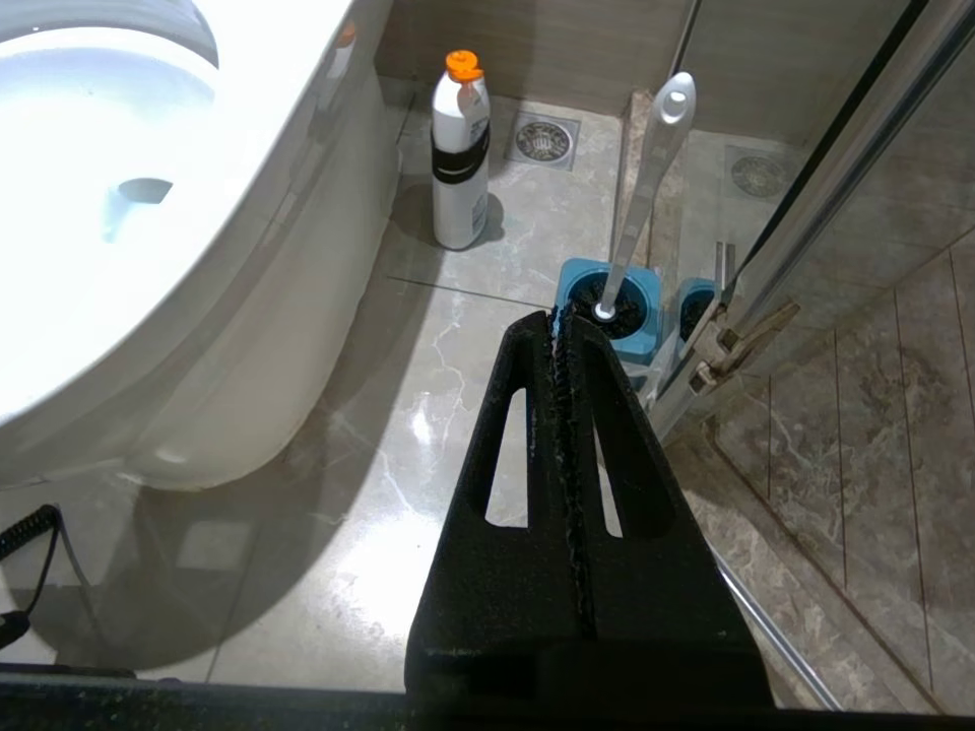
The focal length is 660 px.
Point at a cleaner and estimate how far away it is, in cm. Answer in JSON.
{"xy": [458, 152], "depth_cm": 69.9}
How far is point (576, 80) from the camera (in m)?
0.929
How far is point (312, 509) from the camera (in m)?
0.699
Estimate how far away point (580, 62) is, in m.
0.901
